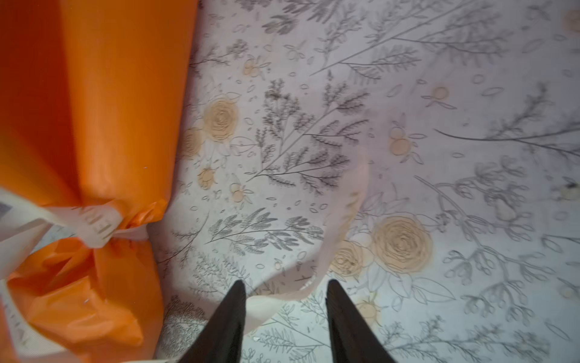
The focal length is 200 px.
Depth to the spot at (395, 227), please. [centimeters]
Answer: 14.8 cm.
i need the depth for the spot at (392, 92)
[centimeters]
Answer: 15.1 cm.
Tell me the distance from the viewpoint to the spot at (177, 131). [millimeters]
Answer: 195 mm.
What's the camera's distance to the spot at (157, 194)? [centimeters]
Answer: 18.4 cm.
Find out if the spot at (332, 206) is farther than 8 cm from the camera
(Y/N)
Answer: Y.
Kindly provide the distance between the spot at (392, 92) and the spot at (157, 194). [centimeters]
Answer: 21.1 cm.
